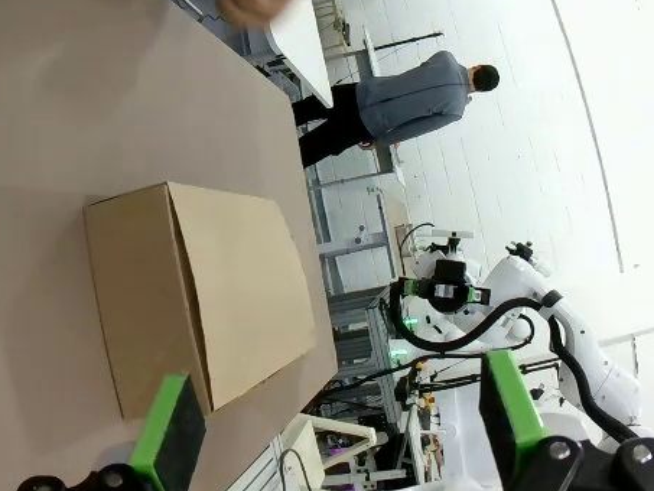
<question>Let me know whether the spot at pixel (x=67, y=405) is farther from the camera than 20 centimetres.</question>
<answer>yes</answer>
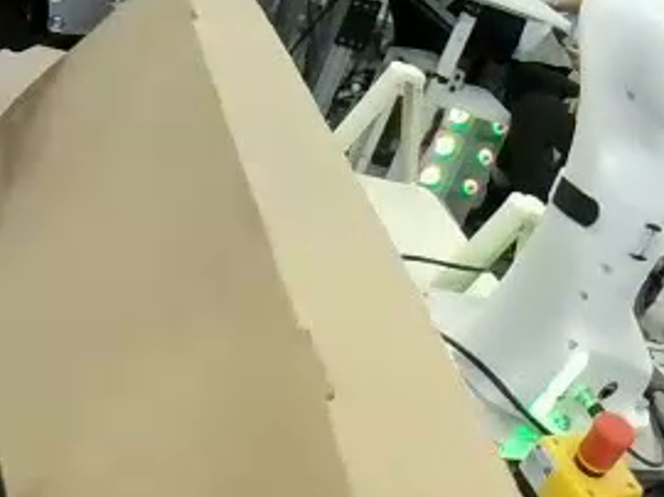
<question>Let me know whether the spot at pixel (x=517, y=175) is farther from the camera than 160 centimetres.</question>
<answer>yes</answer>
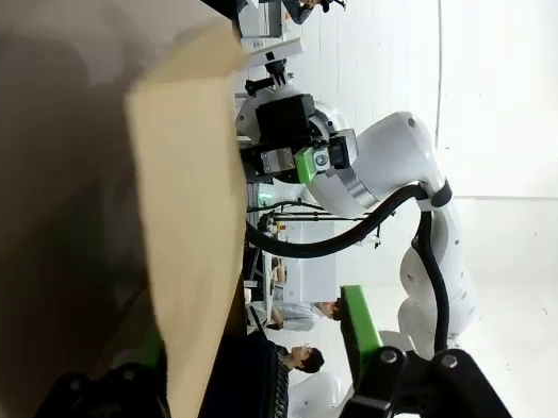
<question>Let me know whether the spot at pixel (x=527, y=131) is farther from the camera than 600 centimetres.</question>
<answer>no</answer>
